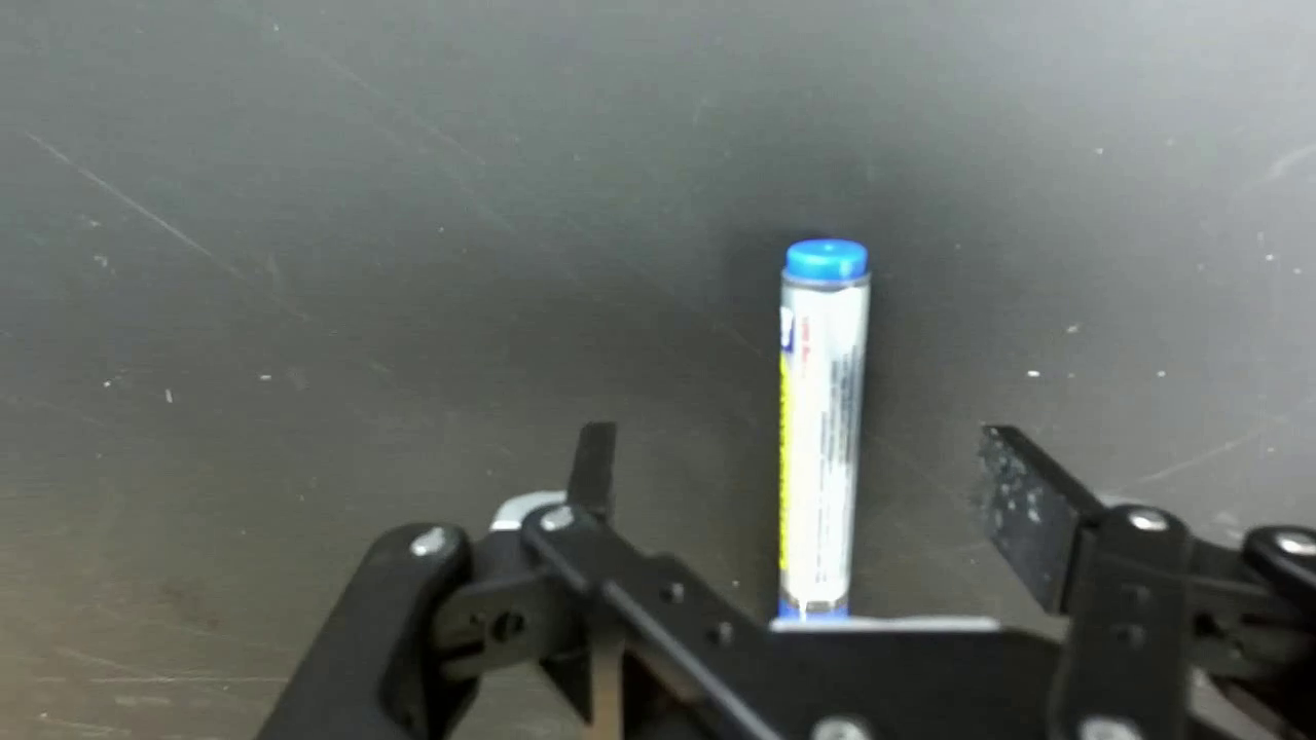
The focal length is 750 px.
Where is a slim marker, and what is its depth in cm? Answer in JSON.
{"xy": [823, 431], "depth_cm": 17.2}
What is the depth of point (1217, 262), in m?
0.17
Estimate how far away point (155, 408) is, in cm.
21.1
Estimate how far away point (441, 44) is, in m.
0.17
